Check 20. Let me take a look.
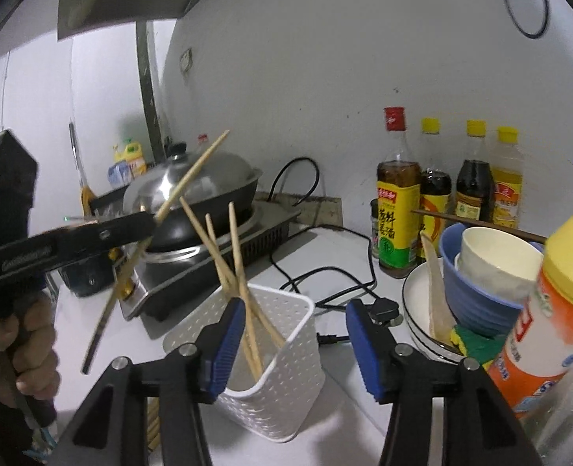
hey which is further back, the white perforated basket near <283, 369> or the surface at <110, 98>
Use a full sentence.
For the white perforated basket near <283, 369> versus the surface at <110, 98>, the deeper object is the surface at <110, 98>.
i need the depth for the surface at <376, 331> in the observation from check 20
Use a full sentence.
In camera coordinates, the surface at <376, 331> in the observation from check 20 has a depth of 9.0 centimeters.
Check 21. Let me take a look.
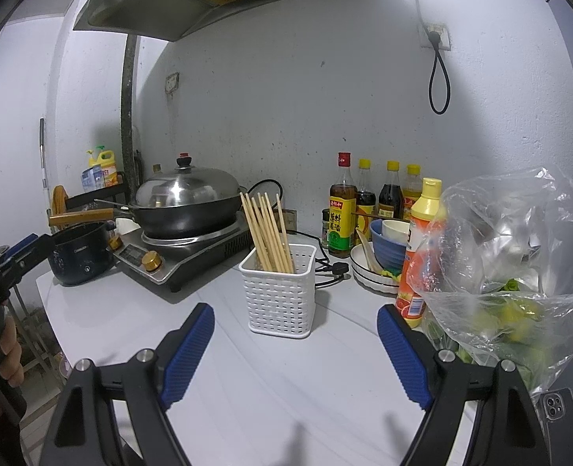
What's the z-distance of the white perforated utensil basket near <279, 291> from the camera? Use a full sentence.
The camera's distance to the white perforated utensil basket near <279, 291> comes out to 32.4 centimeters.
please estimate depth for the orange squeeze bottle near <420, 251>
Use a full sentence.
The scene depth at the orange squeeze bottle near <420, 251> is 25.0 centimeters.
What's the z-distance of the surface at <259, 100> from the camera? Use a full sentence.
Along the camera's viewing axis, the surface at <259, 100> is 70.2 centimeters out.
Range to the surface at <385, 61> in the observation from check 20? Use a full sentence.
The range from the camera to the surface at <385, 61> in the observation from check 20 is 32.7 centimeters.
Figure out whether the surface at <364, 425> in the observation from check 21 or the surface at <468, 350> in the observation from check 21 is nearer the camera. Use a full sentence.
Looking at the surface at <468, 350> in the observation from check 21 and the surface at <364, 425> in the observation from check 21, what sits nearer the lens is the surface at <468, 350> in the observation from check 21.
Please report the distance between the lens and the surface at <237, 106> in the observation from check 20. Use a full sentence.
The surface at <237, 106> in the observation from check 20 has a depth from the camera of 63.7 centimeters.
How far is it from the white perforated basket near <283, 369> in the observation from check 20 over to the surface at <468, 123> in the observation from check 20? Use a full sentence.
The estimated distance from the surface at <468, 123> in the observation from check 20 to the white perforated basket near <283, 369> in the observation from check 20 is 37.3 centimeters.
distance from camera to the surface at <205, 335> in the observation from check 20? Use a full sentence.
The range from the camera to the surface at <205, 335> in the observation from check 20 is 9.0 centimeters.
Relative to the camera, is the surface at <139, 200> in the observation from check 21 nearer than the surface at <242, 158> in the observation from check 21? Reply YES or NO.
YES
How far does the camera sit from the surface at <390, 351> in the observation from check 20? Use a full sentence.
Measured from the camera, the surface at <390, 351> in the observation from check 20 is 7.7 centimeters away.
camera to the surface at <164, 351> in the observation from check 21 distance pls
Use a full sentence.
The distance from the camera to the surface at <164, 351> in the observation from check 21 is 7.3 centimeters.
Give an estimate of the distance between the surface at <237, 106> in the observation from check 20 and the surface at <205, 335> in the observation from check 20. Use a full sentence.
Going straight from the surface at <237, 106> in the observation from check 20 to the surface at <205, 335> in the observation from check 20 covers 69.7 centimeters.
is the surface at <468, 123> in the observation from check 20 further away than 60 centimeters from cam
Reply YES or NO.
NO
